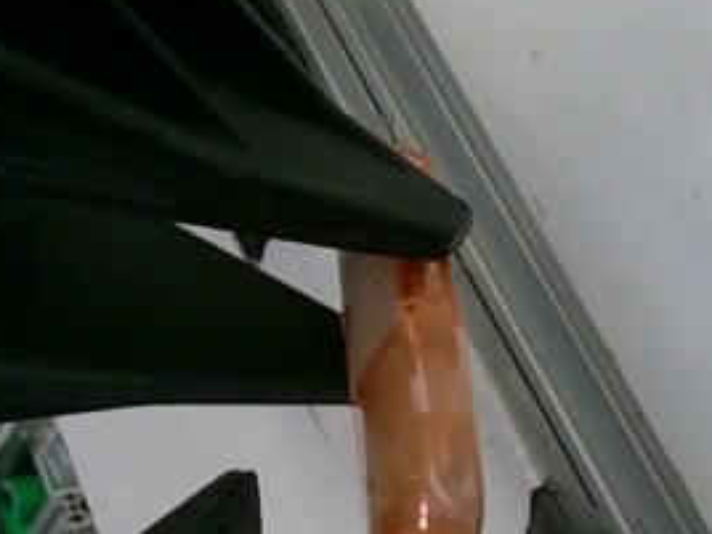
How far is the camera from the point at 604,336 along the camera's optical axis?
452 mm

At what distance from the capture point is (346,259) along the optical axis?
171 mm

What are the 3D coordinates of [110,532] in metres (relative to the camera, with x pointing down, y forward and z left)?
(0.228, 0.893, 0.210)

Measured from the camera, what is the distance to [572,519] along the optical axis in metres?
0.118

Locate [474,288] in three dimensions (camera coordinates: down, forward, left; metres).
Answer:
(0.011, 0.516, -0.059)

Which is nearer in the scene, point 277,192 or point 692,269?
point 277,192

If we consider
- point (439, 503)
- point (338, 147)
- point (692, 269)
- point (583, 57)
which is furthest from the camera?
point (583, 57)

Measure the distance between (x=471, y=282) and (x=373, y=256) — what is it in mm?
360

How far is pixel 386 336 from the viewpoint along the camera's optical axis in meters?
0.152

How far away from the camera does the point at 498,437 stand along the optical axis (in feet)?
1.654

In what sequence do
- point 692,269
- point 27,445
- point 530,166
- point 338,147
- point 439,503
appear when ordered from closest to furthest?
point 439,503 → point 338,147 → point 692,269 → point 530,166 → point 27,445

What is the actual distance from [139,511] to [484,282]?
448 millimetres

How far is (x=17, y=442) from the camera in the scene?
1.001 metres

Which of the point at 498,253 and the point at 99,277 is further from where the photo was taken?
the point at 498,253

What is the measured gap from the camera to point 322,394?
16.9cm

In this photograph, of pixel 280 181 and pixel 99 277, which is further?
pixel 99 277

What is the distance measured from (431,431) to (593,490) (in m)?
0.350

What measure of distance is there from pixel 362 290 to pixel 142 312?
0.115 ft

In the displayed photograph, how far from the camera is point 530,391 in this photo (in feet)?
1.617

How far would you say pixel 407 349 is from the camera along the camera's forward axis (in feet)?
0.485

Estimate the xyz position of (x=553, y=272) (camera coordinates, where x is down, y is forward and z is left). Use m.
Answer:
(0.003, 0.472, -0.090)

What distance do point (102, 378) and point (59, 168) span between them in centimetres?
3.7
